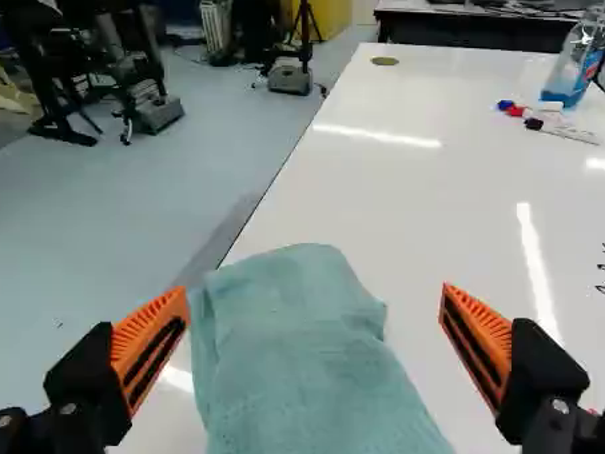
Point (514,3) appears at a camera distance of 1.70 metres.
Going straight from point (118,199) to point (409,350) covers 1.81 metres.
Point (118,199) has a depth from the camera of 1.70 metres.
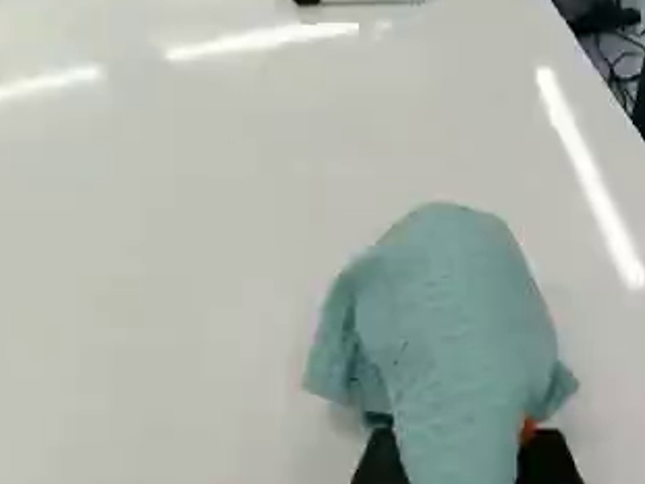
Point (139,370) appears at a camera distance of 0.28 metres.
Going straight from point (175,206) to point (139,370) covers 0.12 metres.
Point (455,242) has a depth from the camera of 0.16 metres.
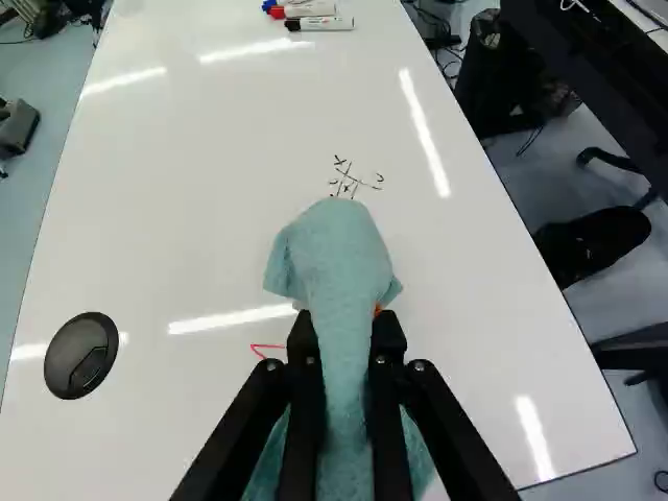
Point (562,108) appears at a camera distance of 1.27 metres.
Going straight from point (383,114) to point (540,319) covers 0.32 metres.
Point (534,207) has a depth from the camera of 1.15 metres.
